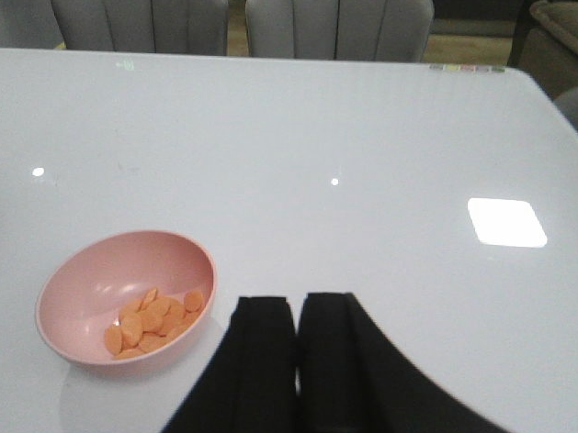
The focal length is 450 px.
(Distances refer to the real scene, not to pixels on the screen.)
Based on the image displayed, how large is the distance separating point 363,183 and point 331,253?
0.127 meters

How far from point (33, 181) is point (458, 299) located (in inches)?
20.22

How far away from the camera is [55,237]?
0.488 meters

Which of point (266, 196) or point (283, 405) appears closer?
point (283, 405)

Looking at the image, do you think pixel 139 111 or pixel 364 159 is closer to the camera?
pixel 364 159

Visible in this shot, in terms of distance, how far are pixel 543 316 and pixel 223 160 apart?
1.312 feet

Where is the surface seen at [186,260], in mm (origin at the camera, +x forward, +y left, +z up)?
(409, 93, -40)

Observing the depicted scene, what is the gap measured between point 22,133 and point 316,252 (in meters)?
0.488

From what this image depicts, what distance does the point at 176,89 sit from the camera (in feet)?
2.494

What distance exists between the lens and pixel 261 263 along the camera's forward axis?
17.86 inches

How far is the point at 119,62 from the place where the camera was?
2.800 ft

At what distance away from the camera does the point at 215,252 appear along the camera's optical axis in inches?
18.36

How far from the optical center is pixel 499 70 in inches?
30.96

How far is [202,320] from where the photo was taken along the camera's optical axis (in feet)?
1.112

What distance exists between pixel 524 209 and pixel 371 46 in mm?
784

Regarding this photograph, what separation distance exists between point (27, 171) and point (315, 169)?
0.371 metres

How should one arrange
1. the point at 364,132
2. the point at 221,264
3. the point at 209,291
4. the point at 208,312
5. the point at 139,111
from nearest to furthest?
1. the point at 208,312
2. the point at 209,291
3. the point at 221,264
4. the point at 364,132
5. the point at 139,111

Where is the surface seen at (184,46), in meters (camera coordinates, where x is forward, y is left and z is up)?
(1.203, 0.280, 0.456)

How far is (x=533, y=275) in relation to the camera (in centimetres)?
44.4

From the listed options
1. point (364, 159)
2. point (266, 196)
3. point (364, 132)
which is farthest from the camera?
point (364, 132)

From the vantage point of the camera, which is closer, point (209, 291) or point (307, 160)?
point (209, 291)

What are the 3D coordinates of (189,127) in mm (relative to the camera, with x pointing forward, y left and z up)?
(661, 146, 132)

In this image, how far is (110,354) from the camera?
369 millimetres
